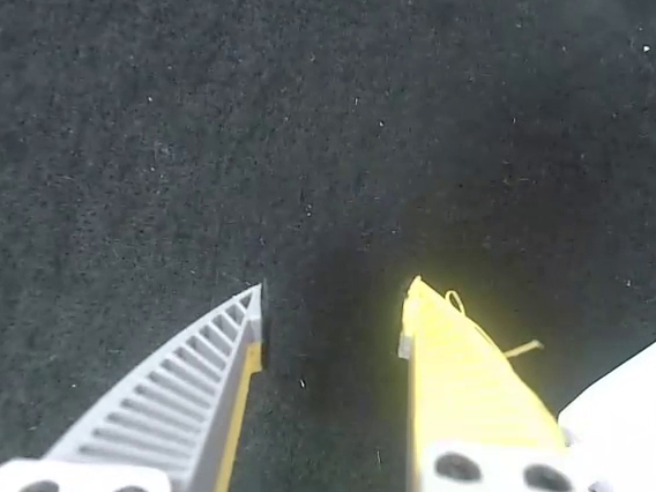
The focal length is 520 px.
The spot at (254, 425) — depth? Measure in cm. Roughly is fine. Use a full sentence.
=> Measured from the camera, the spot at (254, 425) is 15 centimeters away.
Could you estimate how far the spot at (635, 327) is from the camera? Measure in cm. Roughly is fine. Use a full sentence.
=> The range from the camera to the spot at (635, 327) is 17 centimeters.
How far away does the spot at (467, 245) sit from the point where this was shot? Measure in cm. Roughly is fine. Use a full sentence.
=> The depth of the spot at (467, 245) is 16 centimeters.
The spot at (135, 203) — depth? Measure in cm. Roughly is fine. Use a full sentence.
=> Relative to the camera, the spot at (135, 203) sits at a depth of 15 centimeters.
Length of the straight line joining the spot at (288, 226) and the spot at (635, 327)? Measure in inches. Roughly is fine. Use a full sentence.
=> The segment joining the spot at (288, 226) and the spot at (635, 327) has a length of 5 inches.
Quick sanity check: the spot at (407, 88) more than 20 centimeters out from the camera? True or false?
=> False
